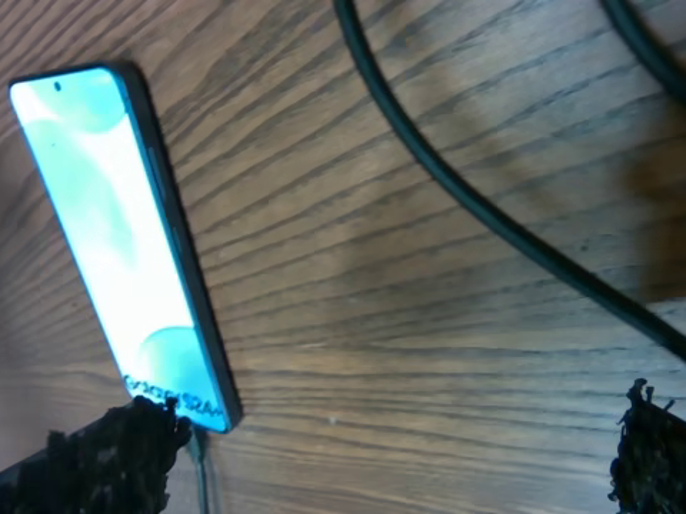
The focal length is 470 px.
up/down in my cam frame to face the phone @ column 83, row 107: Up.
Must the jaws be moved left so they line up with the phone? Yes.
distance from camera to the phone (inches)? 6.5 inches.
